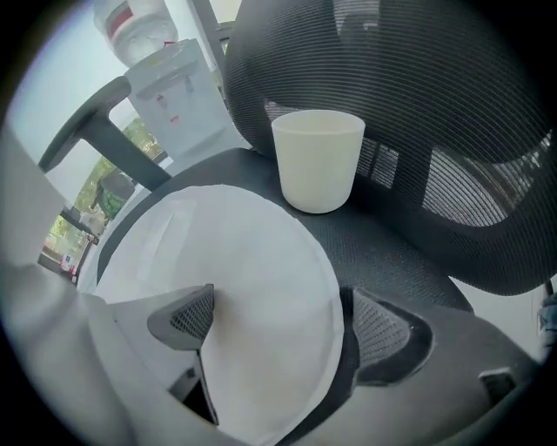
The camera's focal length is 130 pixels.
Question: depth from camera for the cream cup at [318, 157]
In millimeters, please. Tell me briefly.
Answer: From the lens, the cream cup at [318, 157] is about 94 millimetres away.

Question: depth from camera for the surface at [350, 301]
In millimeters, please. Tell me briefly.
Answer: From the lens, the surface at [350, 301] is about 76 millimetres away.

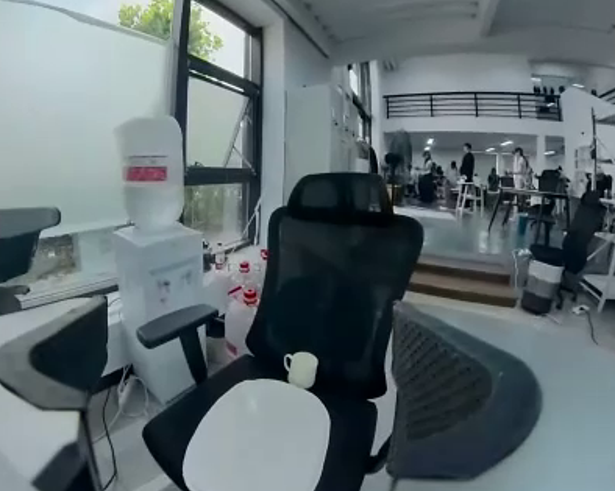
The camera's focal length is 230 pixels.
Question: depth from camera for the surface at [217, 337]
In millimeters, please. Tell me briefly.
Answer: From the lens, the surface at [217, 337] is about 1242 millimetres away.

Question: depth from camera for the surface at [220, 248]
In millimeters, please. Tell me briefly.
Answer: From the lens, the surface at [220, 248] is about 1628 millimetres away.

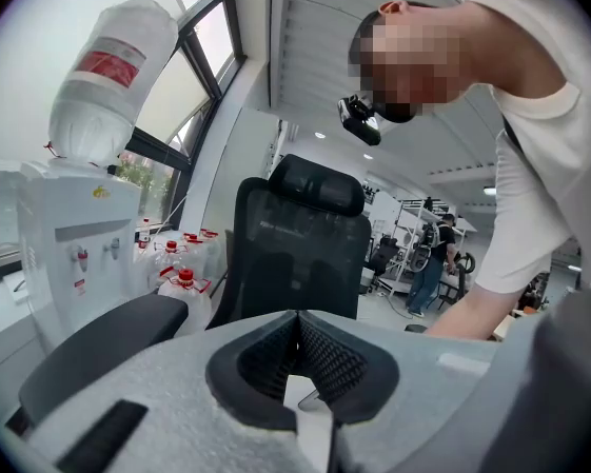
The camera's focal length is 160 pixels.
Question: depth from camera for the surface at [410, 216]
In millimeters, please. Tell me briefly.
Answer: From the lens, the surface at [410, 216] is about 2991 millimetres away.

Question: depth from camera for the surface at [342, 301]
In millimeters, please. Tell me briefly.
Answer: From the lens, the surface at [342, 301] is about 510 millimetres away.

